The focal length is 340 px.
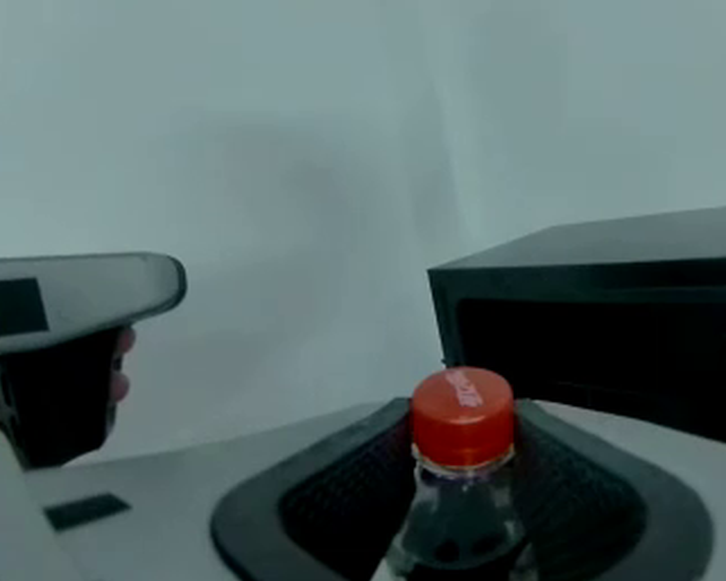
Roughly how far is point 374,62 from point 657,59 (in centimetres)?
59.9

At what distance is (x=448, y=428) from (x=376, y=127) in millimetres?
735

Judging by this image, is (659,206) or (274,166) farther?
(274,166)

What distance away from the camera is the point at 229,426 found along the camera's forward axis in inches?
22.71

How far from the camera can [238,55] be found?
1.810 ft

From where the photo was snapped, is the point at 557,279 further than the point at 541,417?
Yes

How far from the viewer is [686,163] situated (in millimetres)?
332

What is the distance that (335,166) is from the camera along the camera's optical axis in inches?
26.21

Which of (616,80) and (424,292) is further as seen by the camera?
(424,292)

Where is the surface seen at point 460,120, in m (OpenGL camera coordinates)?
(0.187, 0.348, -0.624)

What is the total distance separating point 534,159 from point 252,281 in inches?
21.35

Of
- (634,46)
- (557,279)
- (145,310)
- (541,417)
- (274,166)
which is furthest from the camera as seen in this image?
(274,166)

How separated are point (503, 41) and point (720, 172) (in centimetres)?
45.6

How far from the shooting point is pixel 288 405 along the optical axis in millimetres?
630

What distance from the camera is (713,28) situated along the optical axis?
0.23m

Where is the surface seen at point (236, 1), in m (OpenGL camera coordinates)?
(-0.281, 0.534, -0.533)

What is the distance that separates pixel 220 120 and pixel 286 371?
0.45m

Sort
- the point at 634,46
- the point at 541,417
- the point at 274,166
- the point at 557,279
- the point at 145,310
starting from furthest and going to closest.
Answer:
the point at 274,166 > the point at 634,46 > the point at 557,279 > the point at 145,310 > the point at 541,417

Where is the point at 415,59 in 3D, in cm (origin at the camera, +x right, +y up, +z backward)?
(9.1, 50.6, -64.7)

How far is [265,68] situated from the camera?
580 mm

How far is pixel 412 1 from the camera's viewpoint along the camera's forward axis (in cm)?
61.1

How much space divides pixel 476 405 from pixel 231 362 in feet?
1.82

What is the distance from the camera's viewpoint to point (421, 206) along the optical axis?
72.9cm
